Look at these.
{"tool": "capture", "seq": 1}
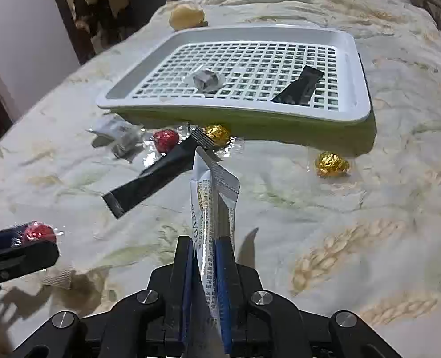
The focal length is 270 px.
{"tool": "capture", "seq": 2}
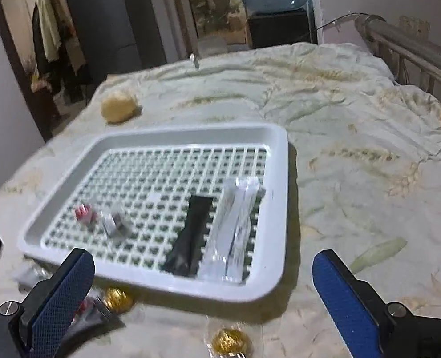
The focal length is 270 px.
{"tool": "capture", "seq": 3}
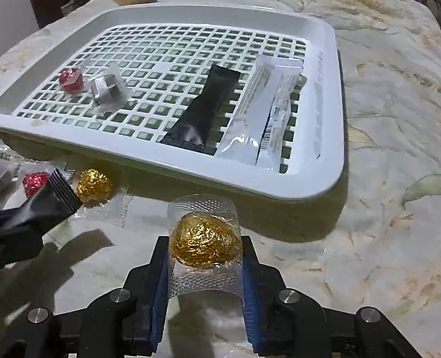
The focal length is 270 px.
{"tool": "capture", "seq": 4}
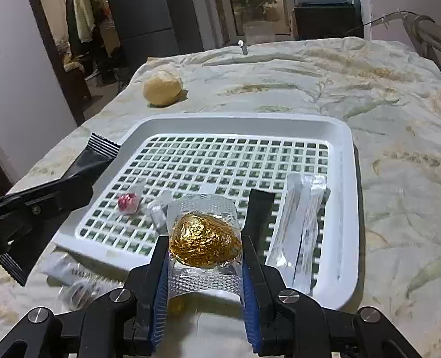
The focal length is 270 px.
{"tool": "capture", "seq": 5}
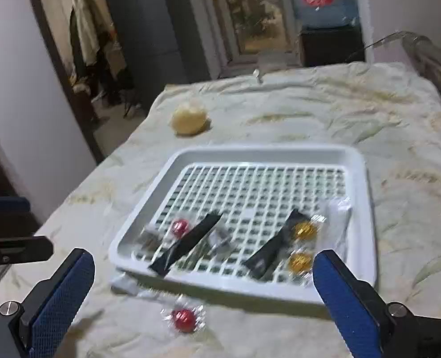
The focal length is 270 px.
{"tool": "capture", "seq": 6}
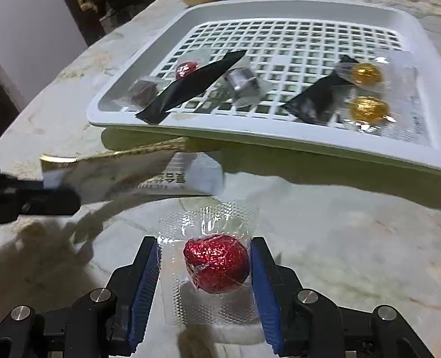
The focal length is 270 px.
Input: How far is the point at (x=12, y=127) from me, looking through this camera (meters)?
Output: 0.324 m.
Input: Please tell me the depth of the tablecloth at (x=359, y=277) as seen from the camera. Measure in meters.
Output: 0.125 m.
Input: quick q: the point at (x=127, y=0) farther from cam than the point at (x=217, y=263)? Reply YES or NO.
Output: YES.
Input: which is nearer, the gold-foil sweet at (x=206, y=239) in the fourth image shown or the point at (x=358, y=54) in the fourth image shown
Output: The gold-foil sweet at (x=206, y=239) in the fourth image shown.
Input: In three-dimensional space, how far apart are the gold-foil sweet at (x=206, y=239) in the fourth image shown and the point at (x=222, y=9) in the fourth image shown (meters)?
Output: 2.809 m.
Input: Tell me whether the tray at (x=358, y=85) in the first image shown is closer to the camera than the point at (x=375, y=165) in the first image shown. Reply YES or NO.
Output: NO.
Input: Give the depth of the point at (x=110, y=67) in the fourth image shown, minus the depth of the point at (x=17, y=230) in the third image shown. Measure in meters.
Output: 3.120 m.
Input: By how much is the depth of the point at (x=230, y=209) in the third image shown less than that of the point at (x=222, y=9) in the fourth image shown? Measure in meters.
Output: 2.208 m.
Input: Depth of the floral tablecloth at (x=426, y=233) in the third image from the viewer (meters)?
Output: 0.138 m.
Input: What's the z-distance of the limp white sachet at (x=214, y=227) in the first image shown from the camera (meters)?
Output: 0.123 m.
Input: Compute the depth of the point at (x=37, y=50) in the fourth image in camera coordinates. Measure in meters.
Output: 1.286 m.
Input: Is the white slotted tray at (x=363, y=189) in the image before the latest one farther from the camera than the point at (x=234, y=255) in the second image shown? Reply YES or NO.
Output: YES.
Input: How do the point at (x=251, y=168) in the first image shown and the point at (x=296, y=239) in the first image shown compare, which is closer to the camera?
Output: The point at (x=296, y=239) in the first image shown.
